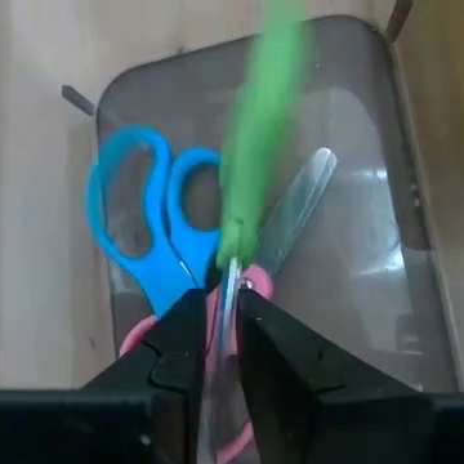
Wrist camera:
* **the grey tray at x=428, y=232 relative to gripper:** right: 7.4cm / up: 0.6cm / forward: 3.8cm
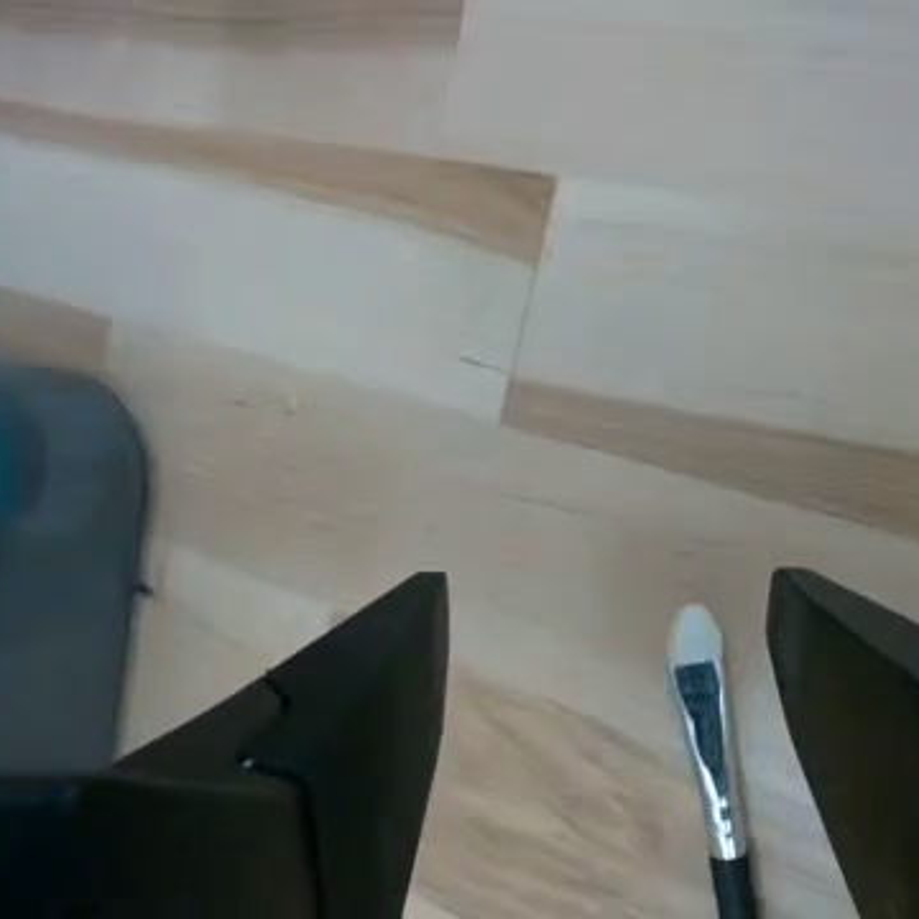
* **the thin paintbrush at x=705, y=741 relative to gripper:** right: 1.5cm / down: 3.1cm / forward: 1.3cm
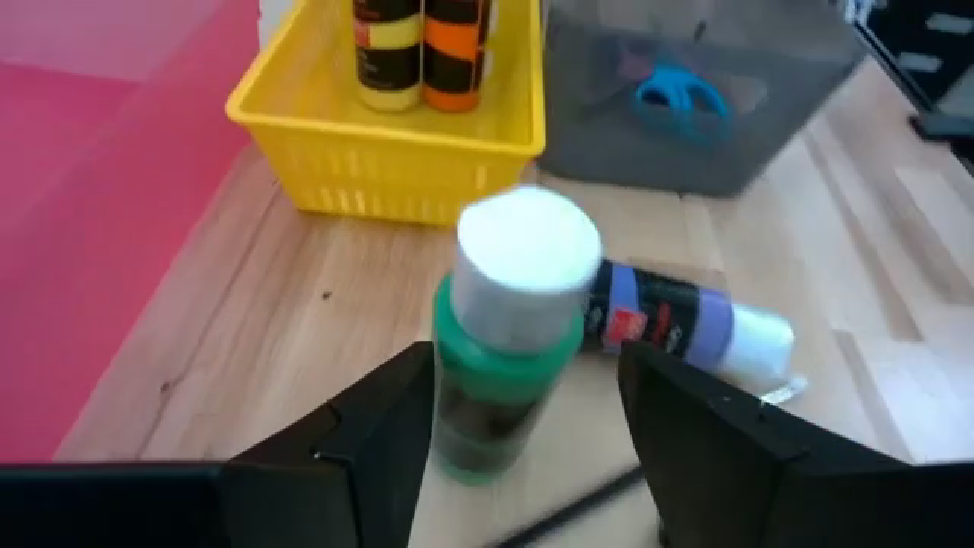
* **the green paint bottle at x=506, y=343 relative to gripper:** left: 0.7cm / up: 1.1cm / back: 1.1cm
